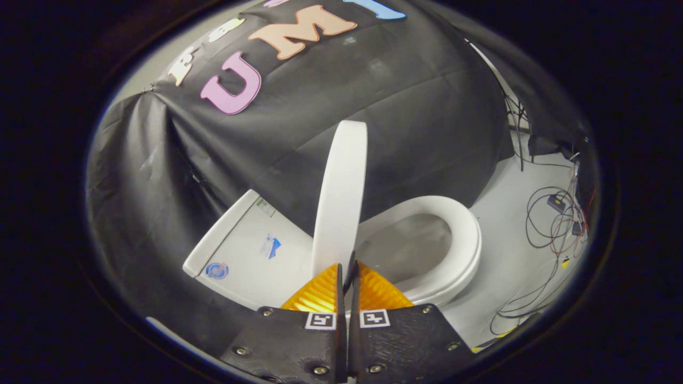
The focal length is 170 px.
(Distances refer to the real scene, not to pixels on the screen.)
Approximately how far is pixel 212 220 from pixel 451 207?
0.841m

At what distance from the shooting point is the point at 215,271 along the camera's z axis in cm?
24.3

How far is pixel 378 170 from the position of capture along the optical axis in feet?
2.212

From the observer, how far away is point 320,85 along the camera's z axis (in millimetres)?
510

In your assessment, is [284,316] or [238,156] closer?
[284,316]

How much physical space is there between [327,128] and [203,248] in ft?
1.927

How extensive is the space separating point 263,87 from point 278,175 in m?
0.462

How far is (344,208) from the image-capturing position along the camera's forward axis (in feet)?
0.424

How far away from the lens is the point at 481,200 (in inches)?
27.63

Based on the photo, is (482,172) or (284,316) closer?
(284,316)

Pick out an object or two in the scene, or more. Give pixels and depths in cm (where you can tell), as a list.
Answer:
- white ceramic toilet [256, 251]: 36.2 cm
- pale floor [512, 251]
- white plastic lid [341, 186]

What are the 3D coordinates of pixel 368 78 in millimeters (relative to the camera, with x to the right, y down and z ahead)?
(82, -494, 480)

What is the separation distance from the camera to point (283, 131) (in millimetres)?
622

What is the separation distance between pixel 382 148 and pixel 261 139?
0.504 m

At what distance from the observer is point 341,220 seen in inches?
5.09

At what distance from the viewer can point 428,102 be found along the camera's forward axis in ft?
1.627

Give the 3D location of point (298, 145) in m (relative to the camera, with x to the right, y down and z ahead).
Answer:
(-0.191, -0.246, 0.651)

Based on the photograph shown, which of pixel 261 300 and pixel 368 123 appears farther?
pixel 368 123
